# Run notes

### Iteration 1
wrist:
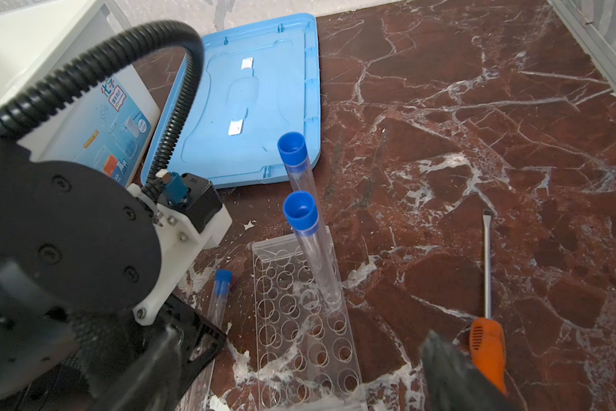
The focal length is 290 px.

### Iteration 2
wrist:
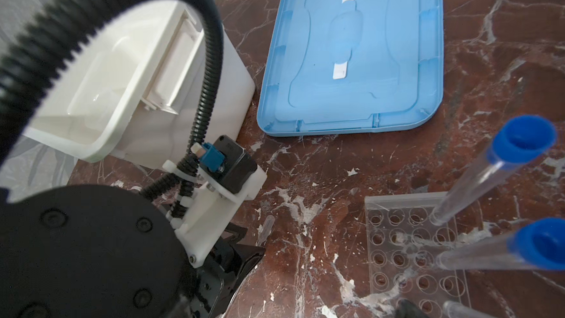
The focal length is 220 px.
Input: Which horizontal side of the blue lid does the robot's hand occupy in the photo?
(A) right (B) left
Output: B
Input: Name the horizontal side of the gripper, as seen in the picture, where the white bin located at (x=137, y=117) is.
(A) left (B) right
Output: A
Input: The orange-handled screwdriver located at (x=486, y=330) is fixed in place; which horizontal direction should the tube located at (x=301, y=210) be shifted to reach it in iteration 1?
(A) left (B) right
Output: B
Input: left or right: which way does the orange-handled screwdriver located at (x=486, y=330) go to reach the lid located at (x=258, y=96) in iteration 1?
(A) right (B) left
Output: B
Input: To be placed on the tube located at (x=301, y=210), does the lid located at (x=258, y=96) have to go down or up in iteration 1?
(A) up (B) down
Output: B
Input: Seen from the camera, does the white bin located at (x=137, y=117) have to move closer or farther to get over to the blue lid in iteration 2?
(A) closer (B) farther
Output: B
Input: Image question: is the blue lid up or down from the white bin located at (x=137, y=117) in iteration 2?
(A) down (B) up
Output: B
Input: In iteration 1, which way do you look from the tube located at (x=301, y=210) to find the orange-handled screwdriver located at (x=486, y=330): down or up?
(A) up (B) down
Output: B
